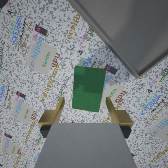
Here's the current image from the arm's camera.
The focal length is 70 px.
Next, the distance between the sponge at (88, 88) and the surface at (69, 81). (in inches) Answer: I get 2.2 in.
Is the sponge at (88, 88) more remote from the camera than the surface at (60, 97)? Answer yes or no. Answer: no
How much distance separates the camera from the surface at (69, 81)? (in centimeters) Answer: Maybe 18.3 cm.
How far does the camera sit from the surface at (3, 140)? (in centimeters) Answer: I'd estimate 26.4 cm.
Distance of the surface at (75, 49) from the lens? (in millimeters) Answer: Roughly 164 mm.
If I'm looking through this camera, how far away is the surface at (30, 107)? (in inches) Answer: About 8.5 in.
